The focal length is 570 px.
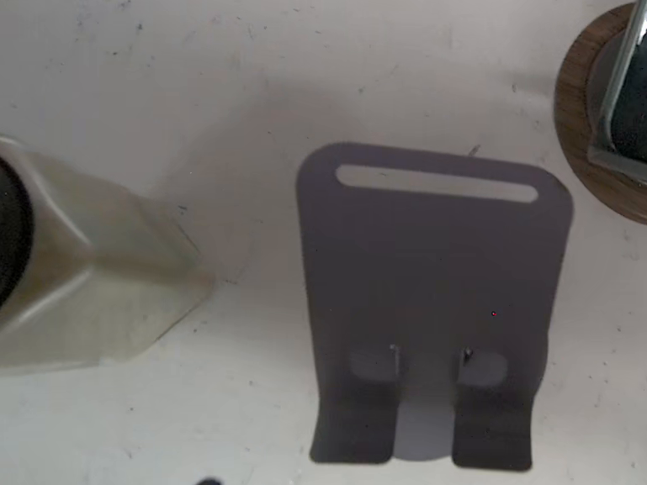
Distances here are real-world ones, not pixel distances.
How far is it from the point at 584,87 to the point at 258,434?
0.569 ft

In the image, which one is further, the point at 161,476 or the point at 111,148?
the point at 111,148

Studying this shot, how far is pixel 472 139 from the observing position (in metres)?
0.223

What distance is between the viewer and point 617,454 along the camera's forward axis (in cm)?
19.8

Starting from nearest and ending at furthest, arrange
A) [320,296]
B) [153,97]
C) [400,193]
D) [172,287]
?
[400,193]
[320,296]
[172,287]
[153,97]

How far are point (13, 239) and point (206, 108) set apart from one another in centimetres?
11.7

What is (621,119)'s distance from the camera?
0.500 feet

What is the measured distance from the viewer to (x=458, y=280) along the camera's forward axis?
12.9 cm

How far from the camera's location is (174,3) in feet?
0.838

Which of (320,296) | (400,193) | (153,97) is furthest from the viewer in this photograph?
(153,97)

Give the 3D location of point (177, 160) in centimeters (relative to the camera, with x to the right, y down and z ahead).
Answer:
(-5.2, -3.1, 24.5)

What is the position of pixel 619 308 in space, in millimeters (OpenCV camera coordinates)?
(114, 26, 203)

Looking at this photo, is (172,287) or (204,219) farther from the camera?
(204,219)

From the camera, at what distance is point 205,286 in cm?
22.9

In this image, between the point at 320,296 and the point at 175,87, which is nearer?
the point at 320,296

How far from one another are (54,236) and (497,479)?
15.5 centimetres

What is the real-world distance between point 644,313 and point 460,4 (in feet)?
0.471

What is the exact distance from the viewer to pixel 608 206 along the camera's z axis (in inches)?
8.18

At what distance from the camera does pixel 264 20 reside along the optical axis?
24.7 cm

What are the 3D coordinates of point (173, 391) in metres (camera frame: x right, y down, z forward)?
(-0.048, 0.048, 0.233)

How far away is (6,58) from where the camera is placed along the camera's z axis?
10.42 inches

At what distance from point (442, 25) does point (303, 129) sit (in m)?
0.071

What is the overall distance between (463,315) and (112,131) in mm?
171
